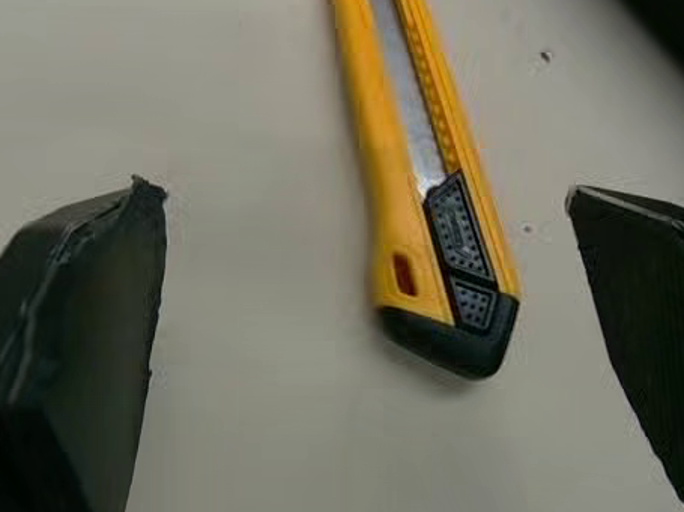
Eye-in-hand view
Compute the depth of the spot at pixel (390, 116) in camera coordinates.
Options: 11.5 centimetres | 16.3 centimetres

16.3 centimetres

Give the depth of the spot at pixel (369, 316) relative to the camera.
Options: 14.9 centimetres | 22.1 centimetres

14.9 centimetres

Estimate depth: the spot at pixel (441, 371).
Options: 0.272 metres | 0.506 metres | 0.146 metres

0.146 metres

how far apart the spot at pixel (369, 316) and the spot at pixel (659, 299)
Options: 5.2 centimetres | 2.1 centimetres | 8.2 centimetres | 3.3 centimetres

8.2 centimetres

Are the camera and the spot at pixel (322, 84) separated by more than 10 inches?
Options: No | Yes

No

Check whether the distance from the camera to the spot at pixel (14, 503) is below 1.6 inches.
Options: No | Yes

No

